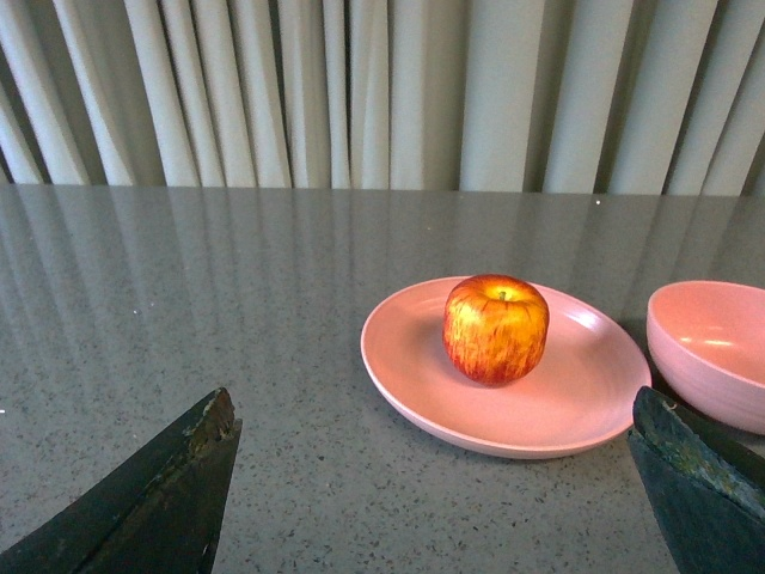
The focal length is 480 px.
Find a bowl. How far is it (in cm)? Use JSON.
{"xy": [714, 350], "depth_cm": 36.0}
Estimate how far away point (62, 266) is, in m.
0.490
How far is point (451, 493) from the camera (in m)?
0.258
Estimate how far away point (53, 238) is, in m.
0.551
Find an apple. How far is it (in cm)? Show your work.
Location: (496, 329)
Endpoints: (486, 384), (503, 275)
Size in the image = √((503 - 486)² + (384 - 275)²) = 110 px
Physical size ≈ 7.4 cm
Depth = focal length · physical size / size in the image = 480 · 7.4 / 110 = 32.3 cm
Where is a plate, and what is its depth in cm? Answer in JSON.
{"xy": [563, 411], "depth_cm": 30.9}
